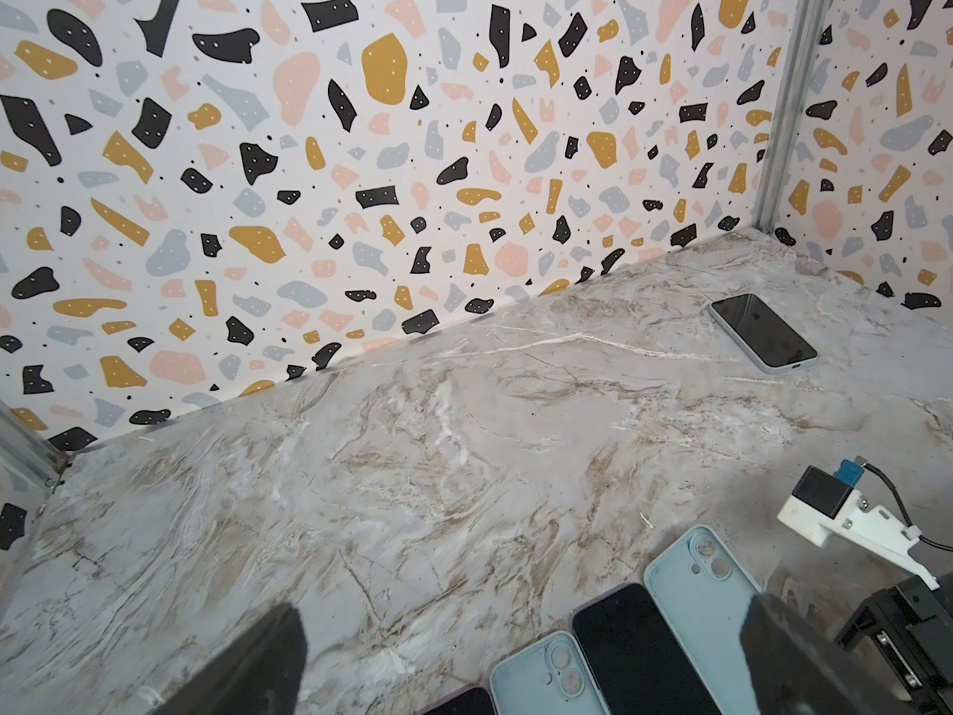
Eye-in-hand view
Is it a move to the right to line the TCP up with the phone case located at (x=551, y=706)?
yes
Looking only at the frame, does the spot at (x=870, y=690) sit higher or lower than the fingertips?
lower
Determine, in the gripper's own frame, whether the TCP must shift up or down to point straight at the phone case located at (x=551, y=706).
down
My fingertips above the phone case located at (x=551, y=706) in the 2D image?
yes
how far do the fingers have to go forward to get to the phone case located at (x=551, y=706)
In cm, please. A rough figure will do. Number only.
14
